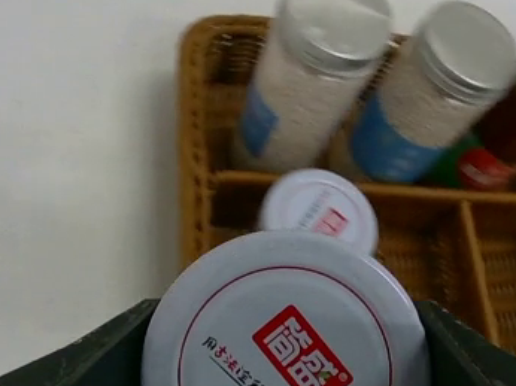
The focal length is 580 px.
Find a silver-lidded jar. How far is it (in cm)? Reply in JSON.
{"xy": [328, 33], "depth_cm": 27.8}
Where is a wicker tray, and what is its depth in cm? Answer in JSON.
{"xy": [512, 263], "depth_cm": 44.9}
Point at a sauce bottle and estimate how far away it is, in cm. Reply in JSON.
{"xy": [504, 140], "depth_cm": 36.2}
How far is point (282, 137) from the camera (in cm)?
34.1
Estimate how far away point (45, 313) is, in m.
0.339
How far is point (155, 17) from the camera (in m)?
0.440
